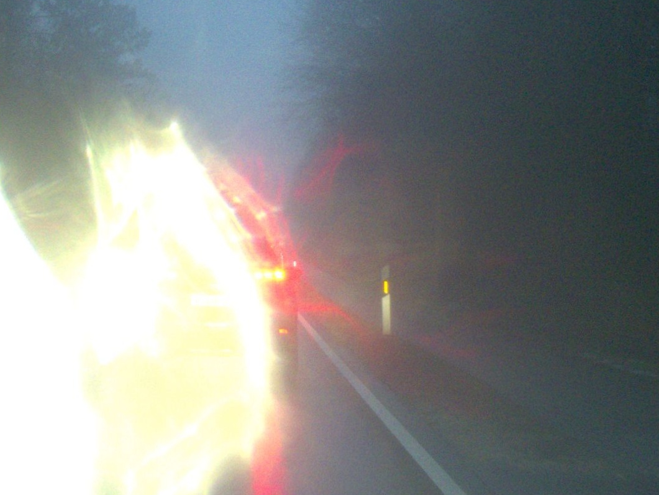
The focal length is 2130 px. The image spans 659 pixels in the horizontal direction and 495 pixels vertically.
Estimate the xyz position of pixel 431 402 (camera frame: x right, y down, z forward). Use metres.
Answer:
(0.94, 1.40, 19.52)

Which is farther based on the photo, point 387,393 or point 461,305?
point 461,305

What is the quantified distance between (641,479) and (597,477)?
11.8 inches

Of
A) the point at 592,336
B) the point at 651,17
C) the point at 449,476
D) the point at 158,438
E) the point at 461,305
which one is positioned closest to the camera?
the point at 449,476

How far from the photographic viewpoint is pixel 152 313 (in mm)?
21467

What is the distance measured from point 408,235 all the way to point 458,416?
1440 centimetres

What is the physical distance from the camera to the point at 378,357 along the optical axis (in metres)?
21.6

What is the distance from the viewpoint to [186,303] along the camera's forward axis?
21474mm

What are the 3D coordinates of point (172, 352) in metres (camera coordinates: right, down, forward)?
(-1.59, 1.05, 21.48)

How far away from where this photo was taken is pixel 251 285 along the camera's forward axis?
21475 millimetres

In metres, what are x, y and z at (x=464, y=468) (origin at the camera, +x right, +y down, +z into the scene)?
(0.87, 1.41, 13.69)

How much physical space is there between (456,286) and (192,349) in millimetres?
11732

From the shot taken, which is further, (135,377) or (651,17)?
(651,17)

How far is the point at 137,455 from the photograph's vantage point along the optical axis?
21372 mm

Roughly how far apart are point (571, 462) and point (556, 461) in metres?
0.26

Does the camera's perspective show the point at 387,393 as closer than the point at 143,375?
Yes

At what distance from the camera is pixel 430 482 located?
13.9m

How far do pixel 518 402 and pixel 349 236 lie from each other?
3027 millimetres

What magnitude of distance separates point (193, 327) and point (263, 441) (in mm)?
1361

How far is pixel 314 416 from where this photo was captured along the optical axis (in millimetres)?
21504

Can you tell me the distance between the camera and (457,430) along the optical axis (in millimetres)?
17553

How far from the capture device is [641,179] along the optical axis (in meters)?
48.9

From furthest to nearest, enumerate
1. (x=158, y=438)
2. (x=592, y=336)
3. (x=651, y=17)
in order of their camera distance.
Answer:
(x=592, y=336), (x=651, y=17), (x=158, y=438)
